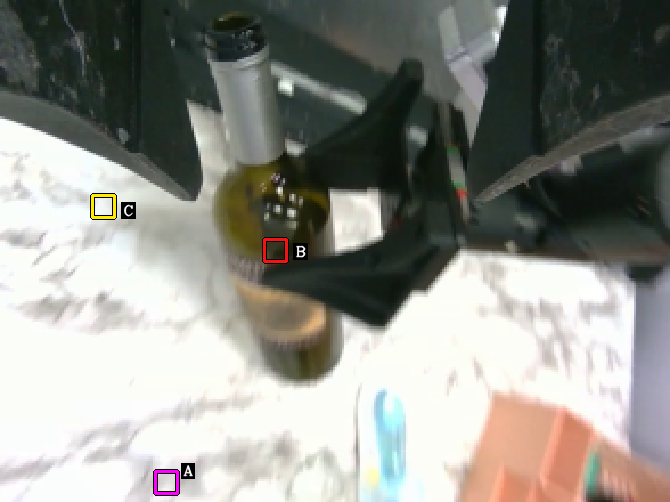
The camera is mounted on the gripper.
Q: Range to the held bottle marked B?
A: 262 millimetres
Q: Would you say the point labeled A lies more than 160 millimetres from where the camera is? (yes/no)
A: yes
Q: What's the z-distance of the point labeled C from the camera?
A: 365 millimetres
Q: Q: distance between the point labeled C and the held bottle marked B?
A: 191 millimetres
